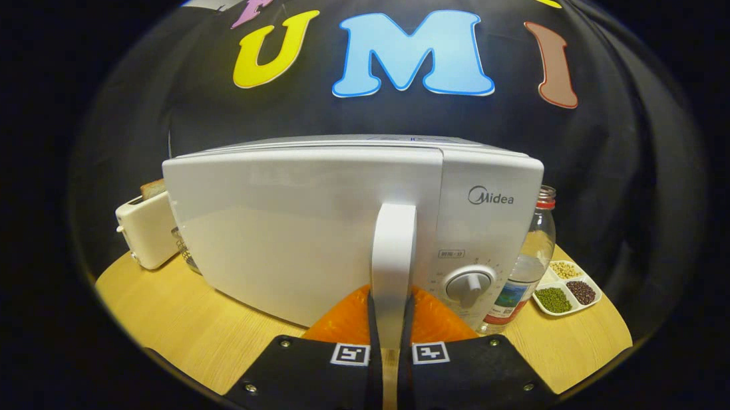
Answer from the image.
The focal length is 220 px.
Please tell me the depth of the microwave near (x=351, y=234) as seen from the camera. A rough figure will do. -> Approx. 0.13 m
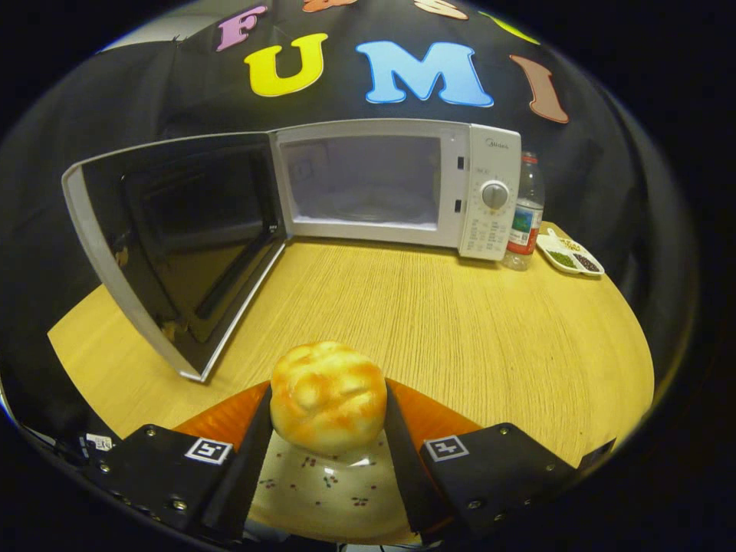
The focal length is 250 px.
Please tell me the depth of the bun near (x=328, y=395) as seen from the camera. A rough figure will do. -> Approx. 0.10 m
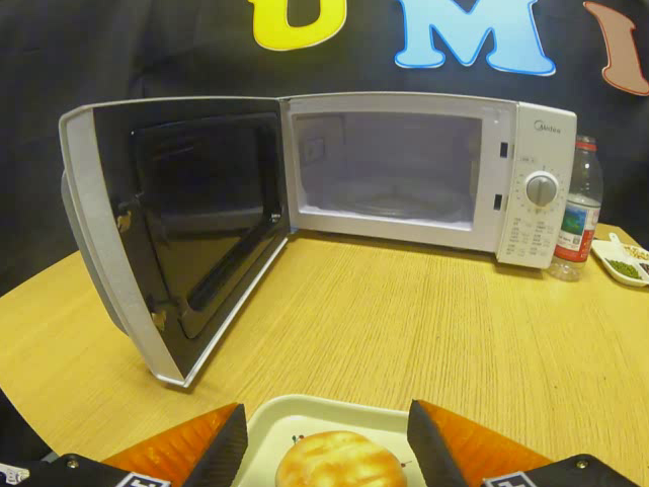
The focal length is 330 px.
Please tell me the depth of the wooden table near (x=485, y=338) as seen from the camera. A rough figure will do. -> Approx. 0.27 m
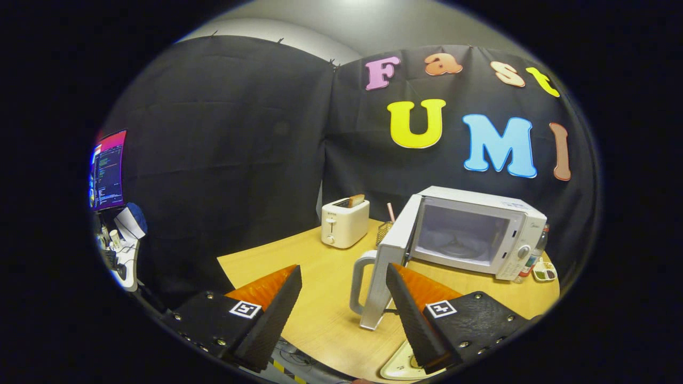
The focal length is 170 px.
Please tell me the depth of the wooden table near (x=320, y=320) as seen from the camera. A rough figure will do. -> Approx. 0.27 m
